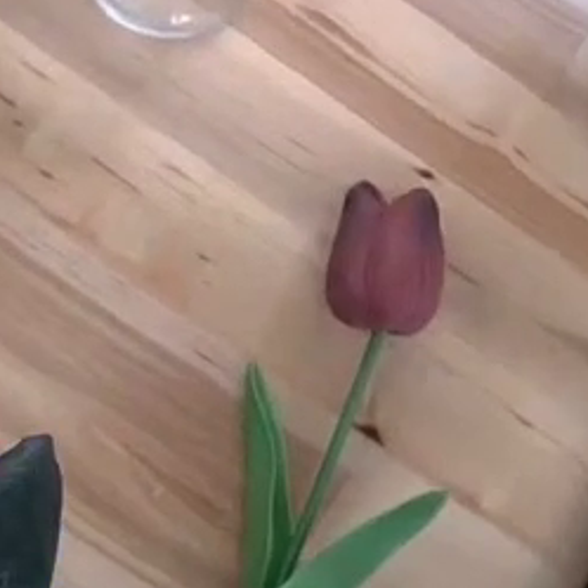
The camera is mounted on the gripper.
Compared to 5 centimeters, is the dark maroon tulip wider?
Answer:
Nope.
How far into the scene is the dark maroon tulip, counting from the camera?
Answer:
22.7 centimeters.
